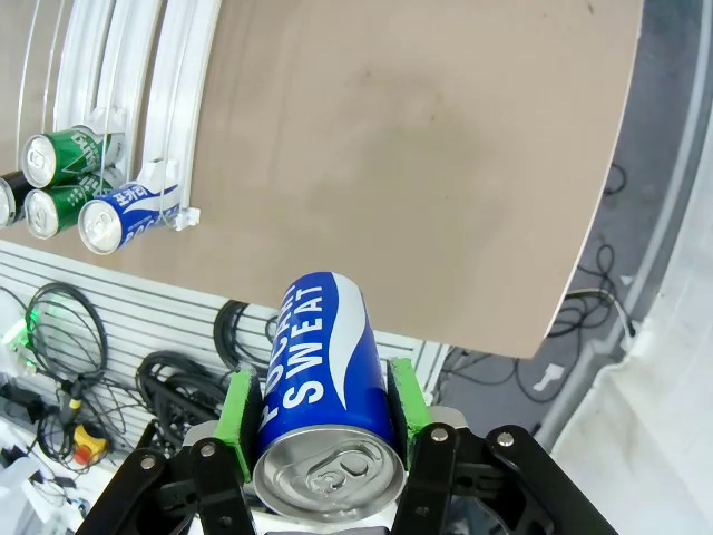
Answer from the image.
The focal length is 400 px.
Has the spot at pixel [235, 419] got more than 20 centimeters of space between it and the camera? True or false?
False.
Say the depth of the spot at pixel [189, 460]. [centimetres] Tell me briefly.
I'd say 9.5 centimeters.
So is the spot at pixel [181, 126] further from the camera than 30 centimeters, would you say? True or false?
True.
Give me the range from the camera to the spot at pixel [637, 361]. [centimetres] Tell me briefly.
Roughly 136.0 centimeters from the viewpoint.
